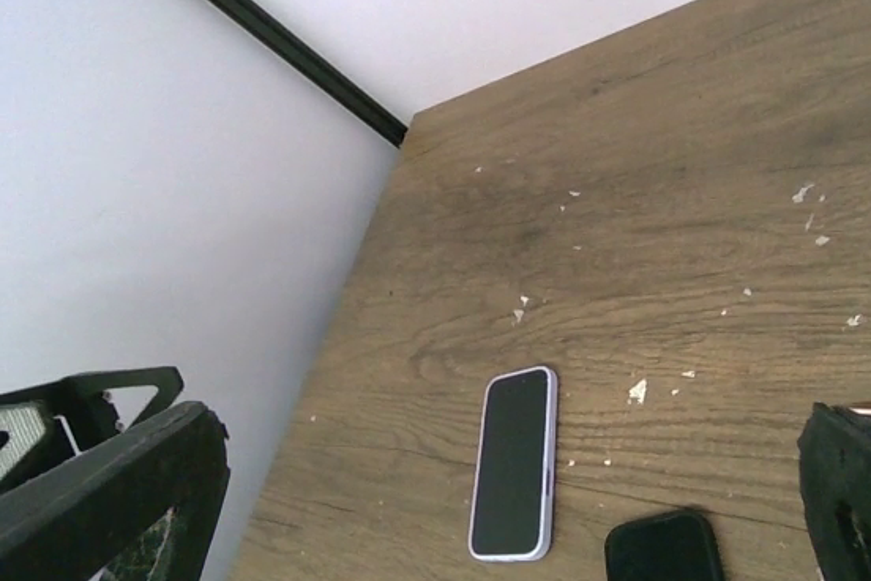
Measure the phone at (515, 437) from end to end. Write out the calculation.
Actual size ≈ 15.0 cm
Endpoints: (508, 560), (519, 371)
Apparent size = √((519 - 508)² + (560 - 371)²) = 189 px
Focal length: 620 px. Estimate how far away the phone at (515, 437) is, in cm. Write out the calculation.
Distance = focal length × actual size / apparent size = 620 × 15.0 / 189 = 49.2 cm
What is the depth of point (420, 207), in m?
0.843
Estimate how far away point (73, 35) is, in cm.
72.2
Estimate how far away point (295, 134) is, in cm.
92.0
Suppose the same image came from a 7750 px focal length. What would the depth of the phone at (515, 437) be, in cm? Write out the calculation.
Distance = focal length × actual size / apparent size = 7750 × 15.0 / 189 = 615.1 cm
